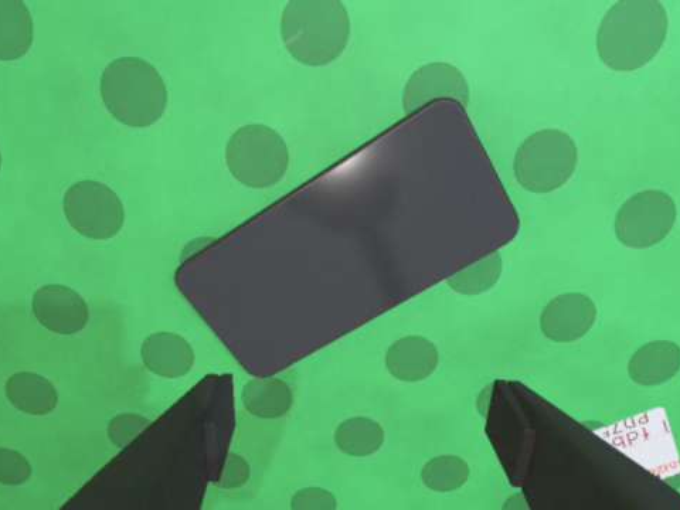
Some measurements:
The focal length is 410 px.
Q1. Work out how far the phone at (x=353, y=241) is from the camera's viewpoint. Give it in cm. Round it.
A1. 19 centimetres

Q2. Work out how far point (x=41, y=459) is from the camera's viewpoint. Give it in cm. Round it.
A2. 24 centimetres

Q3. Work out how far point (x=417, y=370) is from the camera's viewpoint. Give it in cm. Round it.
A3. 23 centimetres

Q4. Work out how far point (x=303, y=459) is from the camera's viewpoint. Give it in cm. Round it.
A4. 25 centimetres

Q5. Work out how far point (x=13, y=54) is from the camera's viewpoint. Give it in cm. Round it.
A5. 17 centimetres

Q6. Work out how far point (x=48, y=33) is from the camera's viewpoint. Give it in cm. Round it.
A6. 17 centimetres

